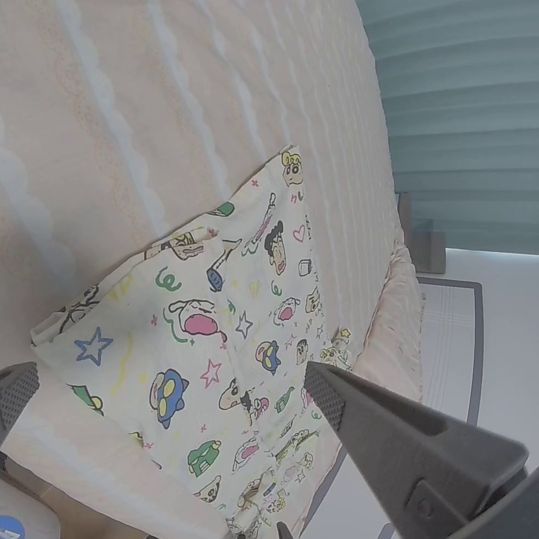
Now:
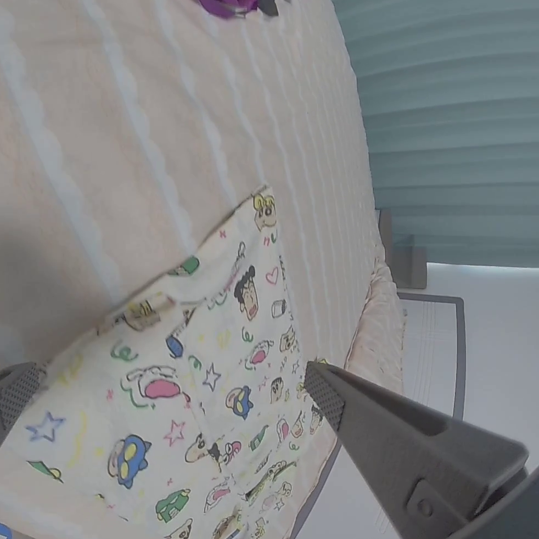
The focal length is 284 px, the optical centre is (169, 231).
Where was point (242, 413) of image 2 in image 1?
[271, 368]
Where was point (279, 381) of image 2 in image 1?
[304, 343]
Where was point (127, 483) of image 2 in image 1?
[165, 422]
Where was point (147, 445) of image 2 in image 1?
[184, 384]
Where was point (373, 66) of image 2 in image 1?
[391, 48]
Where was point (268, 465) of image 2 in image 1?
[292, 431]
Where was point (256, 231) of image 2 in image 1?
[285, 186]
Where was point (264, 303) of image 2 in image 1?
[292, 259]
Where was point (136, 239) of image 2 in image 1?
[178, 178]
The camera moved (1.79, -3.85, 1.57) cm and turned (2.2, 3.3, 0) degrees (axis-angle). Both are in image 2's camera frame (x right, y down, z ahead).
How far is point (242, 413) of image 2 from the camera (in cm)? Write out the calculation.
Match in image 1: (271, 368)
Lens distortion: too large to triangulate
Depth by eye ~ 30.3 cm
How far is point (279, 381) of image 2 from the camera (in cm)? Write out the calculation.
Match in image 1: (304, 343)
Lens distortion: too large to triangulate
Depth by eye ~ 37.4 cm
